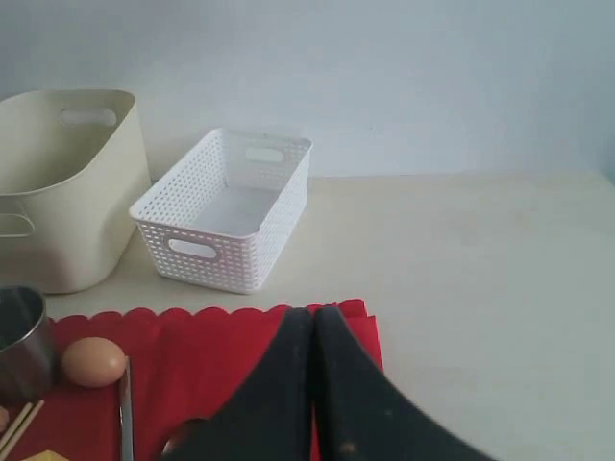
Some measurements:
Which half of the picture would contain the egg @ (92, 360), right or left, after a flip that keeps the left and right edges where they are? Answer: Left.
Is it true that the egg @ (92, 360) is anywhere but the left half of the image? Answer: No.
